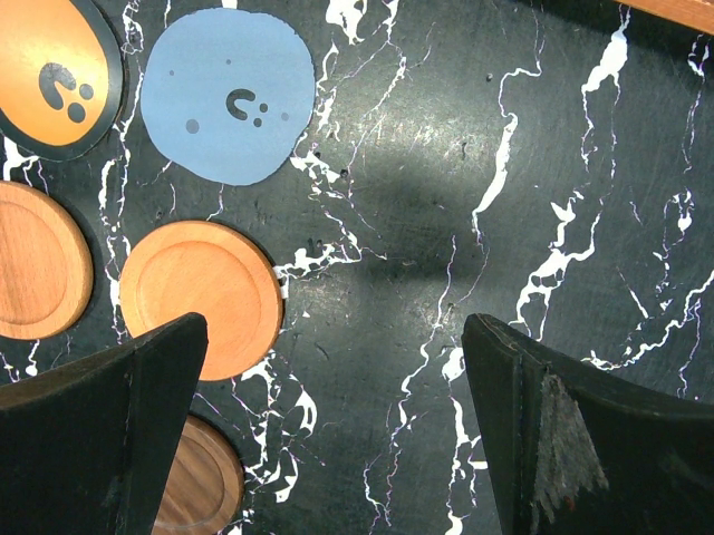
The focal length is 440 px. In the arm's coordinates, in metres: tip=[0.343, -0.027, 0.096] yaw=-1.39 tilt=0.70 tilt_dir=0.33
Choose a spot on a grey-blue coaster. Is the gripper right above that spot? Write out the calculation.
Grey-blue coaster: pixel (229, 86)
Spot straight below the gripper: (357, 273)
Offset right in the image: about -0.063 m
Offset up in the image: about 0.093 m
Image right, in the arm's axes = (cos(yaw), sin(yaw)) = (cos(-1.39), sin(-1.39)) = (0.180, -0.984)
Image up, in the arm's axes = (-sin(yaw), cos(yaw)) = (0.984, 0.180)
Move = offset right * image right + offset up * image up = -0.063 * (0.180, -0.984) + 0.093 * (0.984, 0.180) = (0.080, 0.079) m
Goal = tip + move = (0.343, -0.027) + (0.080, 0.079) = (0.423, 0.052) m
Length of the move = sqrt(0.080^2 + 0.079^2) = 0.112 m
Lined up (within 0.02 m)? 0.112 >= 0.02, so no
